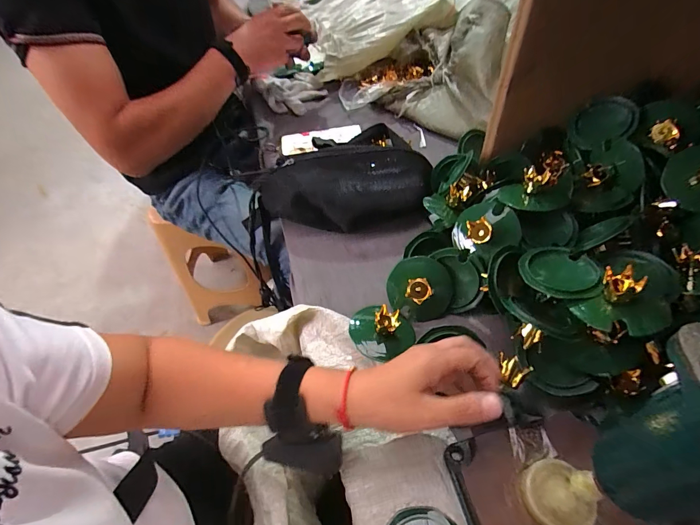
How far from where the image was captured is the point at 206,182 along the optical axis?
790mm

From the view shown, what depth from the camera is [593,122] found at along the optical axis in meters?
0.481

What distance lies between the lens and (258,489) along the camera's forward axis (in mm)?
360

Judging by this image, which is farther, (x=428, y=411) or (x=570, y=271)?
(x=570, y=271)

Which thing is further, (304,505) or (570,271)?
(304,505)

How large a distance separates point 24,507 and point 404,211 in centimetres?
47.3

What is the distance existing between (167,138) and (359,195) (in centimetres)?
34.2

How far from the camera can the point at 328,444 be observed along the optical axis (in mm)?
323

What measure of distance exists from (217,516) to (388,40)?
0.937 meters

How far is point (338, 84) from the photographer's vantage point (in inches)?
34.80

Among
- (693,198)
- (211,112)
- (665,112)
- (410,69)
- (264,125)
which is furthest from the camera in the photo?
(410,69)

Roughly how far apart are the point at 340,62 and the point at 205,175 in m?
0.410

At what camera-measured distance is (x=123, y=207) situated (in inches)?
71.28

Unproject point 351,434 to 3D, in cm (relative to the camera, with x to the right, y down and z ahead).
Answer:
(0.1, 16.9, 35.4)

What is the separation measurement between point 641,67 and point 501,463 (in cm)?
51.5

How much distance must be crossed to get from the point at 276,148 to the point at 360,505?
1.992ft

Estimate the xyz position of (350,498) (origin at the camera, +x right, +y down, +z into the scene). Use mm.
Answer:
(0, 214, 325)

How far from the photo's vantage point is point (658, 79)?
0.475 meters

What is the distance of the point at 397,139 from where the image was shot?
0.655 metres

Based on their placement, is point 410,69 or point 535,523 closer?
point 535,523

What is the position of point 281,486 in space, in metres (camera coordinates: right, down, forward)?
(-0.069, 0.225, 0.360)

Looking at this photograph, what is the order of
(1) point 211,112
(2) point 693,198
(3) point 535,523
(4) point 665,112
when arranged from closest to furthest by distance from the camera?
1. (3) point 535,523
2. (2) point 693,198
3. (4) point 665,112
4. (1) point 211,112

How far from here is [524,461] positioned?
0.303 meters
